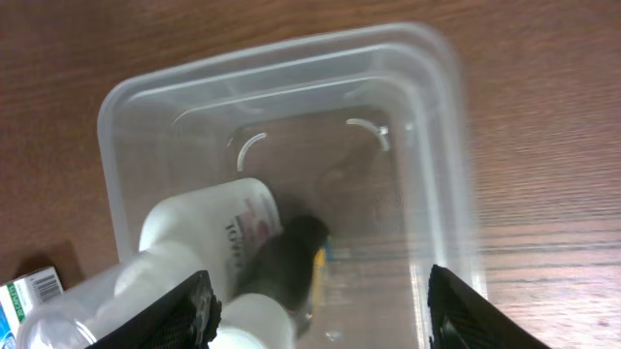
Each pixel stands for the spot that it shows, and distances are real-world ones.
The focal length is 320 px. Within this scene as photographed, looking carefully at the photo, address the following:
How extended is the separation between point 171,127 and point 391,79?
0.433 feet

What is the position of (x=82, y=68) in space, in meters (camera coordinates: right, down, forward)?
(-0.168, -0.078, 0.233)

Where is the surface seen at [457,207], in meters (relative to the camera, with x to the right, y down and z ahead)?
(0.094, 0.022, 0.196)

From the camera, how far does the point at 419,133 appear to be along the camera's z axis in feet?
0.645

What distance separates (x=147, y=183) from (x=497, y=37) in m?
0.226

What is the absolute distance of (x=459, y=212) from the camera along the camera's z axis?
0.196m

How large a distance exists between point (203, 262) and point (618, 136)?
231 mm

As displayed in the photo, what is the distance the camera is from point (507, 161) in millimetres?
189

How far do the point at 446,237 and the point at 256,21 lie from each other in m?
0.187

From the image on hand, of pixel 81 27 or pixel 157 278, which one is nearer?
pixel 157 278

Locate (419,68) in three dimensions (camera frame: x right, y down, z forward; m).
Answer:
(0.069, -0.065, 0.194)

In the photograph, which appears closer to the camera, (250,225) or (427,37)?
(250,225)

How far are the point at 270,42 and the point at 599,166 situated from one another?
0.213 meters

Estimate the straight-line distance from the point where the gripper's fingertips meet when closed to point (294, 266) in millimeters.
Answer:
54

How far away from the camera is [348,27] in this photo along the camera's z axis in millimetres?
200

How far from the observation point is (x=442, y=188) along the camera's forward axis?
0.645 ft

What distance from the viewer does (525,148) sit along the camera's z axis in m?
0.187

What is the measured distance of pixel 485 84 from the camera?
0.188m

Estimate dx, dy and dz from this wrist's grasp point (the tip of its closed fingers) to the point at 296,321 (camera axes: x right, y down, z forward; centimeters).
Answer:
(-0.4, 2.3, 2.8)

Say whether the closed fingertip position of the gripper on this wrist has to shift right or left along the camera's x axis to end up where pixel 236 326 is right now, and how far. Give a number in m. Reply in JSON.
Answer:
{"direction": "left", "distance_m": 0.023}

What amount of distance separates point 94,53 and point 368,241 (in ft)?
0.785

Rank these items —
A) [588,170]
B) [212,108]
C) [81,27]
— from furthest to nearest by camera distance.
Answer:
[81,27]
[588,170]
[212,108]

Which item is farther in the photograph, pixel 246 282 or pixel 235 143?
pixel 235 143

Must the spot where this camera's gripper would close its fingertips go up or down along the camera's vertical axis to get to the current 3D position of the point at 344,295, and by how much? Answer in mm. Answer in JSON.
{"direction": "down", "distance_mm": 48}

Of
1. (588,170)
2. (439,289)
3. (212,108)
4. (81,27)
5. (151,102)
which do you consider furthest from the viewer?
(81,27)

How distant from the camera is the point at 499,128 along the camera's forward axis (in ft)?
0.618

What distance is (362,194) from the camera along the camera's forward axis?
205mm
